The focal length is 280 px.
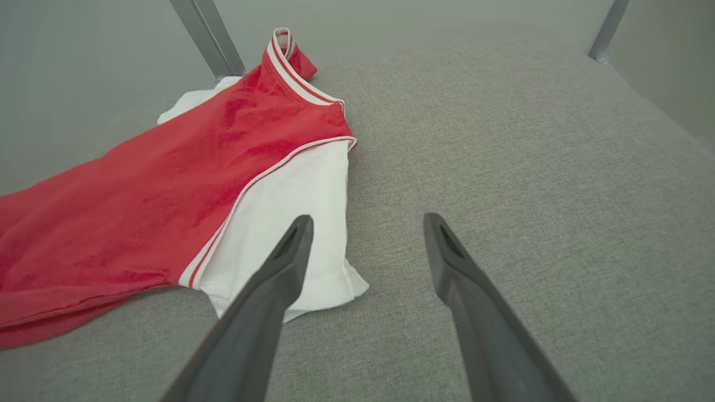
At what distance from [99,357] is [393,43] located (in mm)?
432

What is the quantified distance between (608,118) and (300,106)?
0.948 feet

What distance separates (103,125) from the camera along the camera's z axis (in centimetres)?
34.7

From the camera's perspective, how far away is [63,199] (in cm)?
20.4

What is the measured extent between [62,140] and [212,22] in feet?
1.20

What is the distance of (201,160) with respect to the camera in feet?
0.74

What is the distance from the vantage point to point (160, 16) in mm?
525

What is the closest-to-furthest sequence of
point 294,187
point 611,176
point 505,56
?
1. point 294,187
2. point 611,176
3. point 505,56

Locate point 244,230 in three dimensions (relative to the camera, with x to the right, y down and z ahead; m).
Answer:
(-0.074, 0.020, 0.181)

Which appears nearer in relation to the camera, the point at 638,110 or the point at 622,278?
the point at 622,278

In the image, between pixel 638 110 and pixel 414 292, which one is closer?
pixel 414 292

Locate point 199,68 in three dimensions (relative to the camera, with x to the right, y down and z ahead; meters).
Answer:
(-0.358, -0.299, 0.617)

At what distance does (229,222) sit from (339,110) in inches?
4.97

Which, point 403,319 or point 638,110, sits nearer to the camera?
point 403,319

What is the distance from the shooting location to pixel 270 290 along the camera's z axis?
74 millimetres

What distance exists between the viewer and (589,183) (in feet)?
0.69

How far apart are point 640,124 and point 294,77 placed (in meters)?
0.33

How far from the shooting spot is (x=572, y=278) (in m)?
0.18

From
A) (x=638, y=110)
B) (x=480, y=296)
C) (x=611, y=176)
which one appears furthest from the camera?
(x=638, y=110)

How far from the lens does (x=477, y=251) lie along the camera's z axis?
7.47 inches

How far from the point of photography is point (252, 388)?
2.31 inches

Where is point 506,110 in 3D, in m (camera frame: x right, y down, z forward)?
(0.145, -0.086, 0.264)

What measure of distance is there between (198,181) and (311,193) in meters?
0.10
